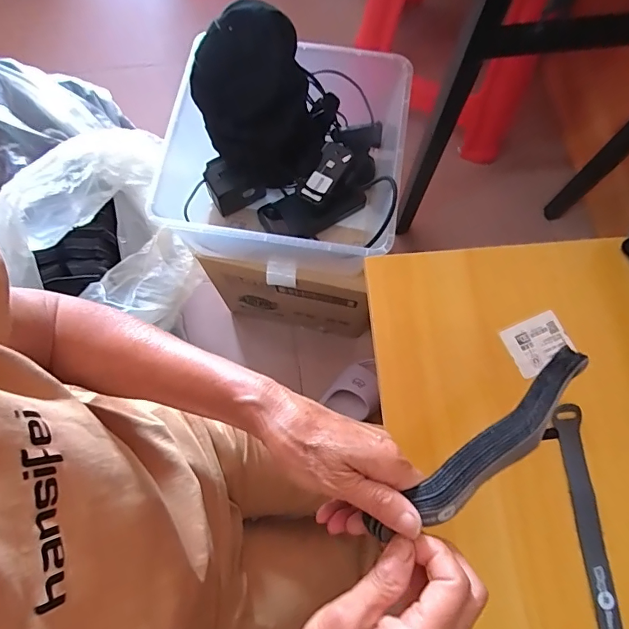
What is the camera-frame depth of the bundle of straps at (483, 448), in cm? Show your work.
Opposite edges: (378, 540), (588, 362)
True span across the line of sight ≈ 17.5 cm
Span in the image = √((588 - 378)² + (540 - 362)²) = 275 px
Focal length ≈ 450 px
Depth = focal length × true span / span in the image = 450 × 17.5 / 275 = 28.6 cm
